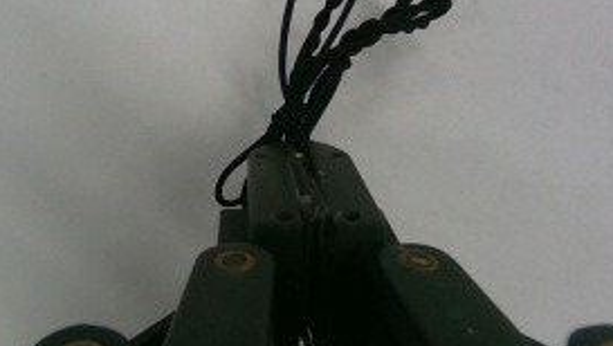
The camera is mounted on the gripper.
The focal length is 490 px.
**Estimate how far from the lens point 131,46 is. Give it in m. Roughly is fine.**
~0.12 meters

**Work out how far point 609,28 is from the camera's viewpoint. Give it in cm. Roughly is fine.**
~13 centimeters

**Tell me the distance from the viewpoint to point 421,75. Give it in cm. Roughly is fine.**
~13 centimeters

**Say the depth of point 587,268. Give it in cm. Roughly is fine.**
~14 centimeters

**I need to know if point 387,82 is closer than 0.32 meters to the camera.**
yes

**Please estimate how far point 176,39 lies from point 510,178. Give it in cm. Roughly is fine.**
~10 centimeters

